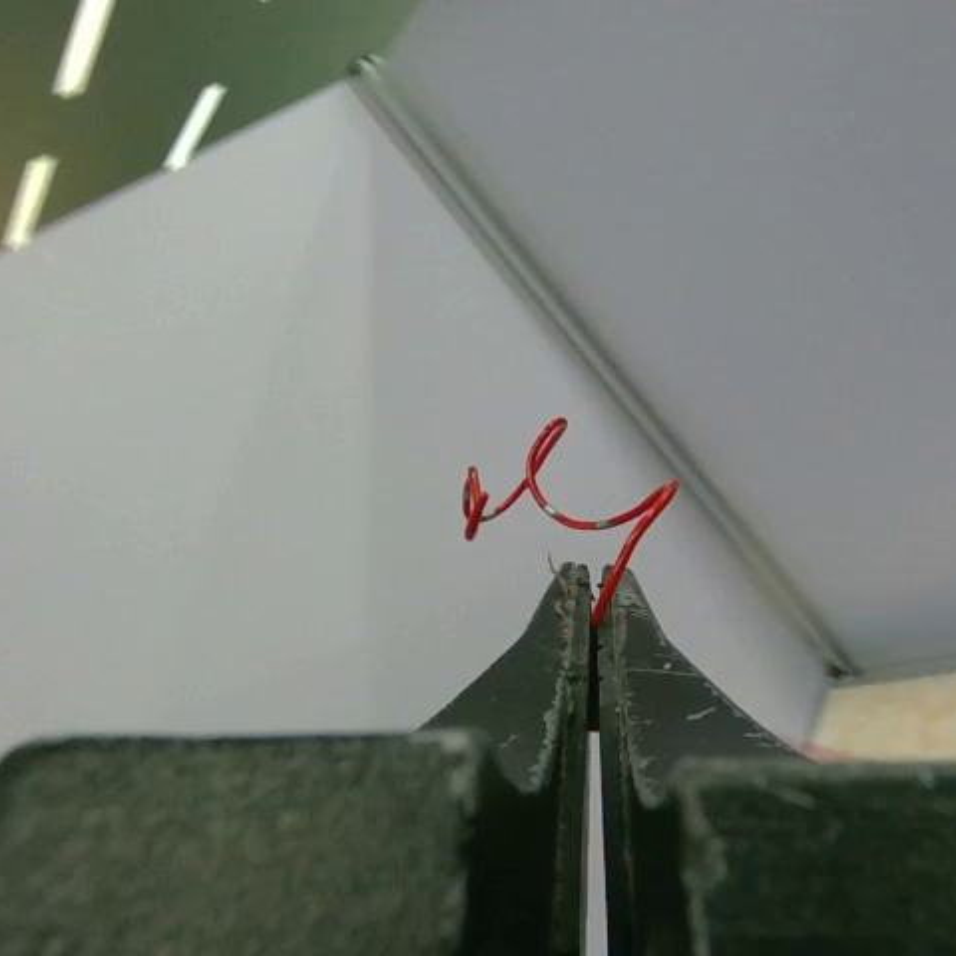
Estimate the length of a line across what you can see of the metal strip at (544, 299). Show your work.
True size: about 96.7 cm
Edge pixels: (356, 62), (844, 675)
Size in the image = sqrt((844 - 356)^2 + (675 - 62)^2) = 784 px
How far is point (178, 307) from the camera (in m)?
0.738
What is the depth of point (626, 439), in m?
1.057
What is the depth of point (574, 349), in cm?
103.9
